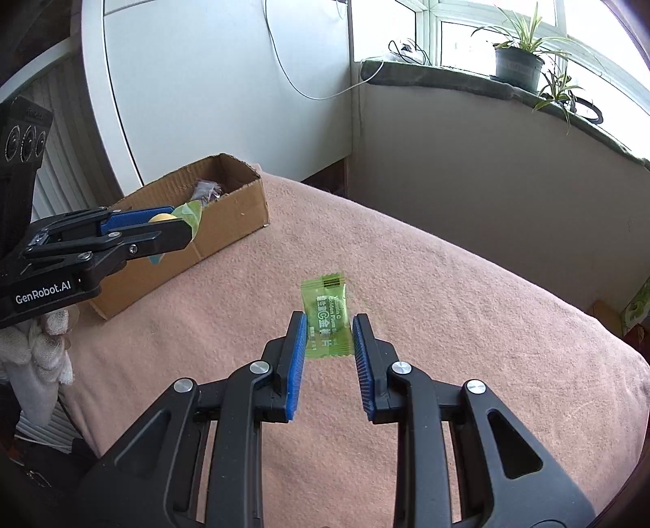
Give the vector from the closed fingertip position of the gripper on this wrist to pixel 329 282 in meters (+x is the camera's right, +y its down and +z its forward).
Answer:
(0.001, -0.022, 0.007)

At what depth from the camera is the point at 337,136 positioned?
699 mm

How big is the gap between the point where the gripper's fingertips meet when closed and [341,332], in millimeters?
10

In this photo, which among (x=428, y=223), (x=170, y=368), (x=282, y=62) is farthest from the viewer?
(x=428, y=223)

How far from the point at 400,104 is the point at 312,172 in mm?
321

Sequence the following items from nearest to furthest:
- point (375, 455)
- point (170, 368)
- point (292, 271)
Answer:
point (375, 455) < point (170, 368) < point (292, 271)

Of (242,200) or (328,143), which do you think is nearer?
(242,200)

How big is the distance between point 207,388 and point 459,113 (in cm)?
68.5

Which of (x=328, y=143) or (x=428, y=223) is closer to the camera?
(x=328, y=143)

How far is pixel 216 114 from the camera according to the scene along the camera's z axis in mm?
386

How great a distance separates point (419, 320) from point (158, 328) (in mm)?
245

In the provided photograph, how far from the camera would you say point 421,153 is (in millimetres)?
625

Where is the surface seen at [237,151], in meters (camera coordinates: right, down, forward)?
(-0.187, -0.221, 0.468)

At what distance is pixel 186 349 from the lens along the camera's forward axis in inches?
7.25

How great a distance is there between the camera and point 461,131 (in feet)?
1.671

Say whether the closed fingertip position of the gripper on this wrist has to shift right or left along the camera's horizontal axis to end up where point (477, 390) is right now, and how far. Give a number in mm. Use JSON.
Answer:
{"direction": "right", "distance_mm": 47}

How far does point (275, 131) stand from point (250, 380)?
56.4 centimetres

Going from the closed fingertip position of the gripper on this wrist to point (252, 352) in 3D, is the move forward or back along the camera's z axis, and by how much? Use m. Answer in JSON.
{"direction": "forward", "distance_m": 0.058}

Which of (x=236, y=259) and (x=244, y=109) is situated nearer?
(x=236, y=259)

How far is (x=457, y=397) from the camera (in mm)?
65

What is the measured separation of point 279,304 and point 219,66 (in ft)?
1.443

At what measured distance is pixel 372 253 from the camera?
10.31 inches

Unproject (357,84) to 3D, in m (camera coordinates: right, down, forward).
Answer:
(0.089, -0.501, 0.601)

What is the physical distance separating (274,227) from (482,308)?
0.250m

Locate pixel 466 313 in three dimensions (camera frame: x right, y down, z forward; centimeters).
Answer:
(12.8, 5.2, 20.0)

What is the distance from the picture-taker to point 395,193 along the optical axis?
76.5 centimetres

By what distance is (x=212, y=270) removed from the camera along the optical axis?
0.255m
